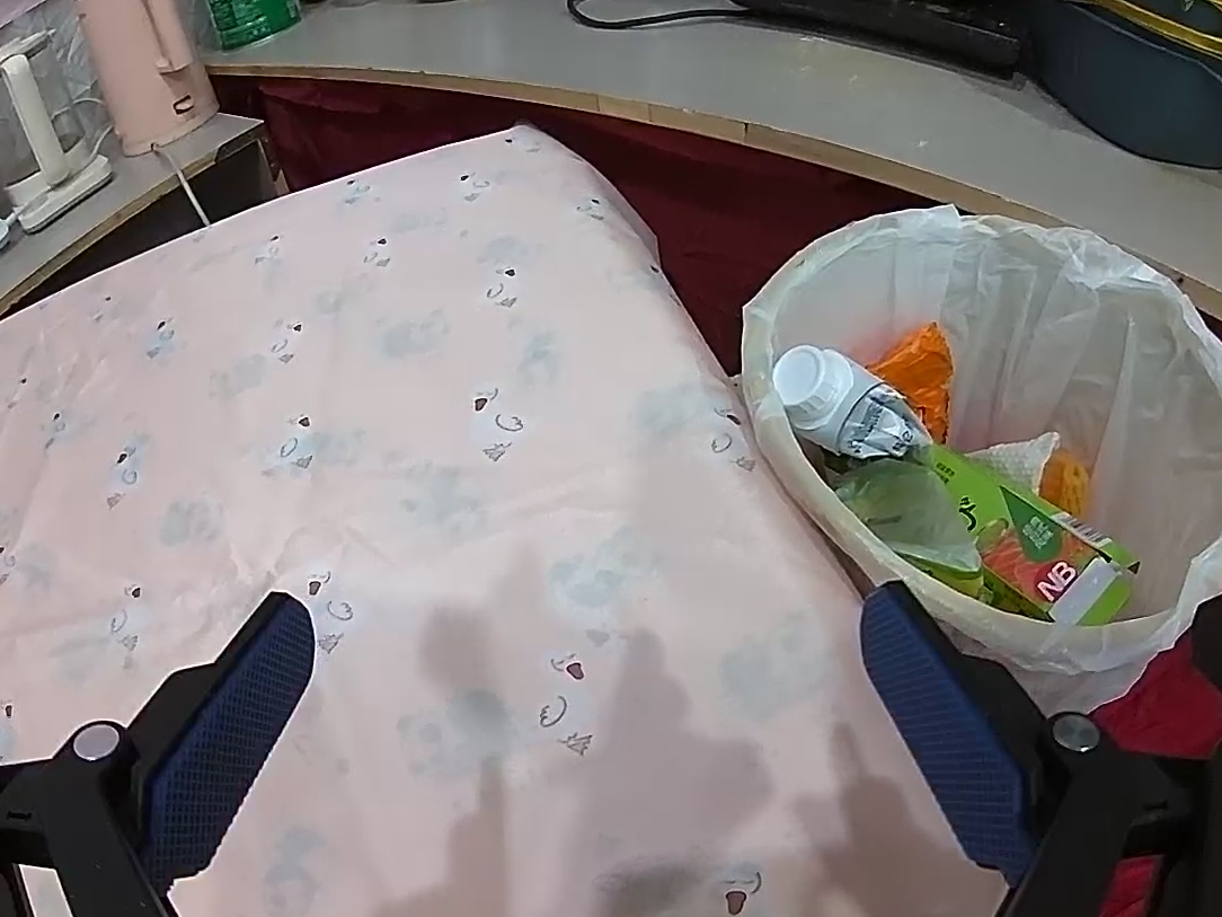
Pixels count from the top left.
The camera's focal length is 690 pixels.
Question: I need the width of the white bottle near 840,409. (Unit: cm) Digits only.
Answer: 3.7

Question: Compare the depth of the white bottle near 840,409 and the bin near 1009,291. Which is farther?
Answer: bin

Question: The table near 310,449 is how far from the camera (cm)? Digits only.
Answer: 28.9

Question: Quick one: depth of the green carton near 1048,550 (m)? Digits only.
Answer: 0.261

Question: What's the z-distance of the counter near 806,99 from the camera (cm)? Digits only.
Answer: 42.2

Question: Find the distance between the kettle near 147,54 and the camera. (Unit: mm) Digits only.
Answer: 648

